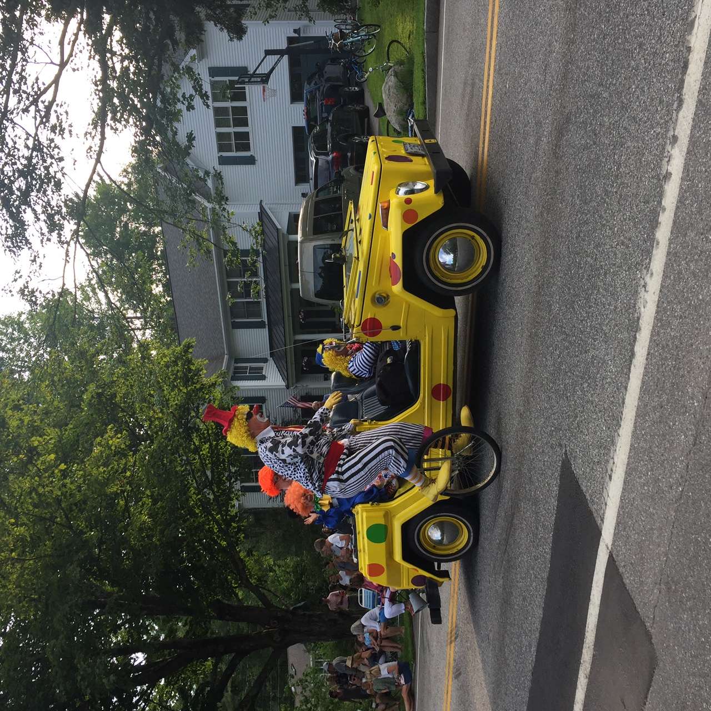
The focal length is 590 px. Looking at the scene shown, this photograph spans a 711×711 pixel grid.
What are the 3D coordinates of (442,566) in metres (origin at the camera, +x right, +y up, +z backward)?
(1.33, -3.21, -8.94)

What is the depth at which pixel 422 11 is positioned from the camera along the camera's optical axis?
12336 millimetres

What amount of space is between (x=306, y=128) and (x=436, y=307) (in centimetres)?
1910

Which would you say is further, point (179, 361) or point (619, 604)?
point (179, 361)

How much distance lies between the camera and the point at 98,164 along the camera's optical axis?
10031mm

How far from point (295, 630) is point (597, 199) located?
1178 cm

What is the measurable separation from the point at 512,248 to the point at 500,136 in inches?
57.9

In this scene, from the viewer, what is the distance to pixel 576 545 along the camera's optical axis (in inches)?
166

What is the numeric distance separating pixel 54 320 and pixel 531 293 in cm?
906

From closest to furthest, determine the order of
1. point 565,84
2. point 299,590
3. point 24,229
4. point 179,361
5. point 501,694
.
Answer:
point 565,84 → point 501,694 → point 24,229 → point 179,361 → point 299,590

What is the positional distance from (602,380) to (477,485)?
9.81 ft

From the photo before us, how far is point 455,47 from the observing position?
32.0ft

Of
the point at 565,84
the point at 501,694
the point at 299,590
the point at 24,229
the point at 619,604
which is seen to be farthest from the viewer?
the point at 299,590

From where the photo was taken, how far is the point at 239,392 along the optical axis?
2627 centimetres

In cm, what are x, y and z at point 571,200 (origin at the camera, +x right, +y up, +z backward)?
(165, 119, -450)

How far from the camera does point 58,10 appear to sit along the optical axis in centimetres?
946

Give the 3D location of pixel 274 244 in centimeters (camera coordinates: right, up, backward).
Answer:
(-343, 467, -2477)

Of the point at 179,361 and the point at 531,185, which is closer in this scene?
the point at 531,185

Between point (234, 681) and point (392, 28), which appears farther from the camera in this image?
point (392, 28)

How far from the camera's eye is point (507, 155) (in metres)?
6.18

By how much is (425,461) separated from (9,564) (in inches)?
283

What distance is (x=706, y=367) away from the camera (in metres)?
2.95

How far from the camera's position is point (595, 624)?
156 inches
